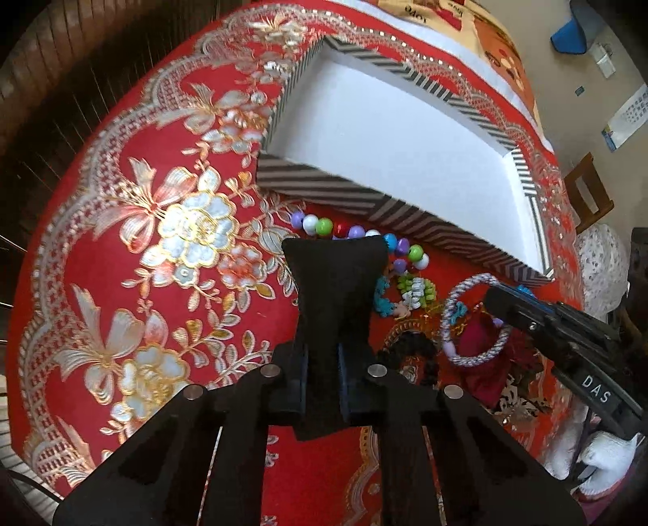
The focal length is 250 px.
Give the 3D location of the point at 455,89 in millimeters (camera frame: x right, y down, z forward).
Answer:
(220, -288, 288)

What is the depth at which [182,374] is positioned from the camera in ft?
0.388

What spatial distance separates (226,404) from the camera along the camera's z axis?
0.068 metres

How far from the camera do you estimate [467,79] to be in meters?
0.289

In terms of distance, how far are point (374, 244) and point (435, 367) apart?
10.4 centimetres

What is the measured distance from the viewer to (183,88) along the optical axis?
0.556 feet

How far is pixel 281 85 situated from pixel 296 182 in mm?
143

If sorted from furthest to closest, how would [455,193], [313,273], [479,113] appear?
[479,113]
[455,193]
[313,273]

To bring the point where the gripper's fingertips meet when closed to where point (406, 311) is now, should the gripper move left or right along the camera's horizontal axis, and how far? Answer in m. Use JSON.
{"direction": "right", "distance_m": 0.058}

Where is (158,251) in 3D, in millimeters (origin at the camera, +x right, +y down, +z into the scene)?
(-101, -9, 132)

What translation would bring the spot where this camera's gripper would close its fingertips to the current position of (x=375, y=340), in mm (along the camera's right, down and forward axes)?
(36, 14, 25)

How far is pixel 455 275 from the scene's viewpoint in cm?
19.0

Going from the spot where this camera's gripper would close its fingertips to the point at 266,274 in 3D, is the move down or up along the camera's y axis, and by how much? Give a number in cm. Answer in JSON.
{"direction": "up", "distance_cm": 2.9}

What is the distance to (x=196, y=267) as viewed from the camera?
0.450ft

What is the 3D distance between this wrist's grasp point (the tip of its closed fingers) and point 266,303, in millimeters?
36

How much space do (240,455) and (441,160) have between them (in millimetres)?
285

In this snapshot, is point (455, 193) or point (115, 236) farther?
point (455, 193)

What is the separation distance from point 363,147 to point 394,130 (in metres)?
0.055

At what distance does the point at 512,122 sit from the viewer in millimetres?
324

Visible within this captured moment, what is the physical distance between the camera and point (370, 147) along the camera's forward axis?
20.1cm

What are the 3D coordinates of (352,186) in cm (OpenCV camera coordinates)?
(1.8, -4.5, 13.8)

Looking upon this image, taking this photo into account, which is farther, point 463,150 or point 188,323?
point 463,150

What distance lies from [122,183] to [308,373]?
0.589 ft

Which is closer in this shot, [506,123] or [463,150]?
[463,150]

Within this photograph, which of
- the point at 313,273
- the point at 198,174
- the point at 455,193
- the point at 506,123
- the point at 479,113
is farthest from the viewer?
the point at 506,123

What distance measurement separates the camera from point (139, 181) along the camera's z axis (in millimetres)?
138

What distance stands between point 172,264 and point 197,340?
4.8cm
